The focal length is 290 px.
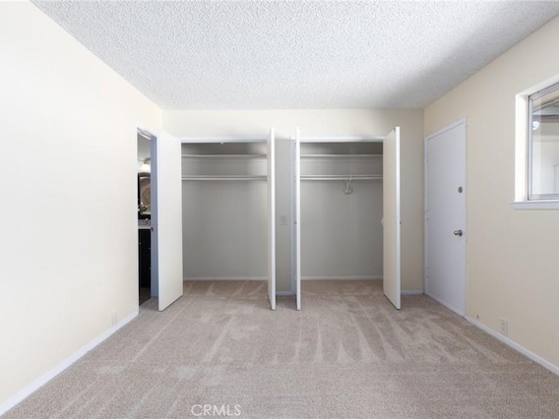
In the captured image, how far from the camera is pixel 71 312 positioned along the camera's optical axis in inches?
87.4

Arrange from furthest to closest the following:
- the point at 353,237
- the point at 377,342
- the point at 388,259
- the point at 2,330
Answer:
the point at 353,237, the point at 388,259, the point at 377,342, the point at 2,330

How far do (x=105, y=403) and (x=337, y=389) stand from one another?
1421mm

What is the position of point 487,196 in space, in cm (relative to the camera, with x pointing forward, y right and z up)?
(265, 193, 12)

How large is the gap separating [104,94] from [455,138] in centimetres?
359

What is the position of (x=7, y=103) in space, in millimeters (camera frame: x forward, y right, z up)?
(1726, -1590, 618)

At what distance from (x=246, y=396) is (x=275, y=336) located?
0.83m

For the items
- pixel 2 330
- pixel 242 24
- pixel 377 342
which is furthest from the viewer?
pixel 377 342

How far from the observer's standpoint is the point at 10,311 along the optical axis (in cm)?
173

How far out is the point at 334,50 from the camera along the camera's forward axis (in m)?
2.41

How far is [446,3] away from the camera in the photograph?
185 centimetres

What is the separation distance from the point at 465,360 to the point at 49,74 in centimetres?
365

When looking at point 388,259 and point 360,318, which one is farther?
point 388,259

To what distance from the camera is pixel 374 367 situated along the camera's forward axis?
2.10 metres

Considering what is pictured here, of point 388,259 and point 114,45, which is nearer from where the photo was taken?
point 114,45

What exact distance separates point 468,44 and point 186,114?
128 inches

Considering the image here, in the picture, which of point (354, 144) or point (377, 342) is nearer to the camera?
point (377, 342)

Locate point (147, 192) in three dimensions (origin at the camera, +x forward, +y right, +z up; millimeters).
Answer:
(4773, -2156, 279)

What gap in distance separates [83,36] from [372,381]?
129 inches

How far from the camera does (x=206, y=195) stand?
491 cm

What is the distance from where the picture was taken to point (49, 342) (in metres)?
2.02

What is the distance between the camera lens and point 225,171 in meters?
4.88

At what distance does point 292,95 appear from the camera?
3424 millimetres
